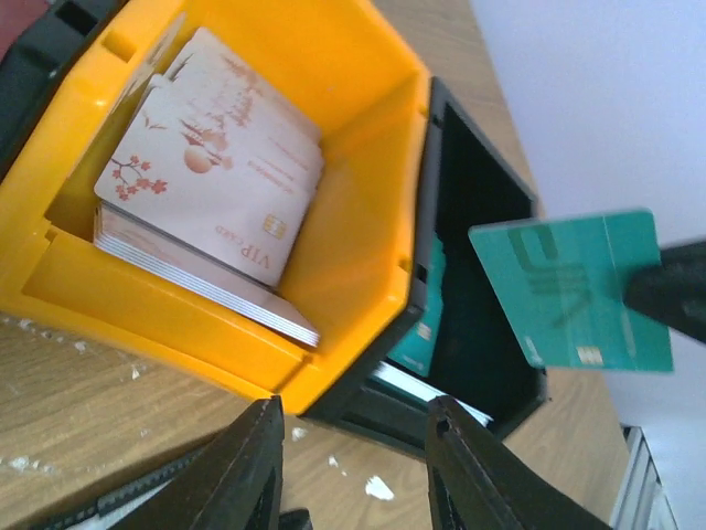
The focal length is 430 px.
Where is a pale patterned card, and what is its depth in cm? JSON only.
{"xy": [192, 173], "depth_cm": 18.5}
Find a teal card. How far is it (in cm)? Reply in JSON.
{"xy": [559, 275], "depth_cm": 15.2}
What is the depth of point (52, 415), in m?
0.142
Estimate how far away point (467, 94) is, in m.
0.464
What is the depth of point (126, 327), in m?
0.132
